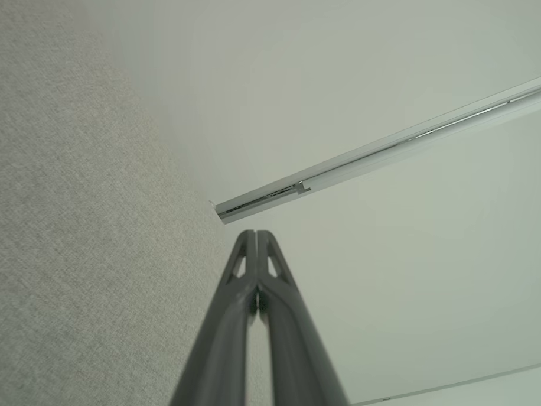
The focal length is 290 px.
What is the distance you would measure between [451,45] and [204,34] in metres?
0.525

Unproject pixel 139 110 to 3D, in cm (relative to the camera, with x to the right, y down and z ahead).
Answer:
(-16.0, -11.3, 35.4)

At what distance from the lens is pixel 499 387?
1.084m

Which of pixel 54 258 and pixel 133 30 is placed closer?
pixel 54 258

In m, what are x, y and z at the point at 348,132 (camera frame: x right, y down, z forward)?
(0.187, -0.170, 0.714)

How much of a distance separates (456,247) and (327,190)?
43.2 cm

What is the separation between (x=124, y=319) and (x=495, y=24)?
83.8 centimetres

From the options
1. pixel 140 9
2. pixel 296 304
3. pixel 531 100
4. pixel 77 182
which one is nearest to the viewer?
pixel 296 304

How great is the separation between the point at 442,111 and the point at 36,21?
75.3 centimetres

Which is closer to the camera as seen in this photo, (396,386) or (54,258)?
(54,258)

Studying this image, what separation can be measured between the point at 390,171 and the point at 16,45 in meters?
0.741

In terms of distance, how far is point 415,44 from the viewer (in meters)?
0.631

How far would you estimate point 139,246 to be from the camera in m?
0.240

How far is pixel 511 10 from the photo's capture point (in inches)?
23.47

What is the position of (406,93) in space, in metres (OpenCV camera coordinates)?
(0.307, -0.249, 0.674)

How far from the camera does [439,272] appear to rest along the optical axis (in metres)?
0.894

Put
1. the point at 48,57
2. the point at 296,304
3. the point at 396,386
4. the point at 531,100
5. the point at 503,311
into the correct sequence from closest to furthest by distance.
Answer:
the point at 296,304 < the point at 48,57 < the point at 531,100 < the point at 503,311 < the point at 396,386

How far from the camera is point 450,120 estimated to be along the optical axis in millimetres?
702

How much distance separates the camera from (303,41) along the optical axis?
0.629 m

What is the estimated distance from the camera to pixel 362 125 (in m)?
0.708

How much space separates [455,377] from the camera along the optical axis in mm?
1113

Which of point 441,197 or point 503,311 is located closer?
point 441,197

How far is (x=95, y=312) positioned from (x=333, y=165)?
2.185 ft
